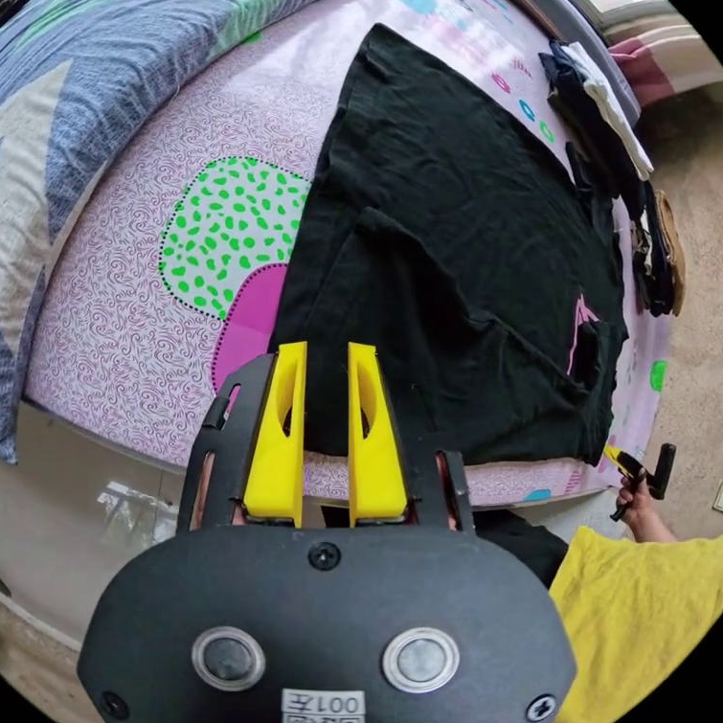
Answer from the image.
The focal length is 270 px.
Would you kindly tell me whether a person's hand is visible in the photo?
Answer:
Yes, a hand is visible near the right edge of the photo.
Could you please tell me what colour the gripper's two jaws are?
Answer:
The gripper's two jaws are yellow.
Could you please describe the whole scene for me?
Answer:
A black garment is spread out on a bed covered with a patterned sheet, with a blue and grey patterned cloth at the left and a row of folded clothes at the right. A dark gripper is in the foreground, and a person's arm is reaching in at the lower right, holding another tool.
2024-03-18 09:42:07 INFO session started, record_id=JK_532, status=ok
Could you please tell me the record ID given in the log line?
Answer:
The record ID in the log line is JK_532.
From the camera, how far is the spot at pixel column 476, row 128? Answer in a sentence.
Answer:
The depth is 0.246 m.
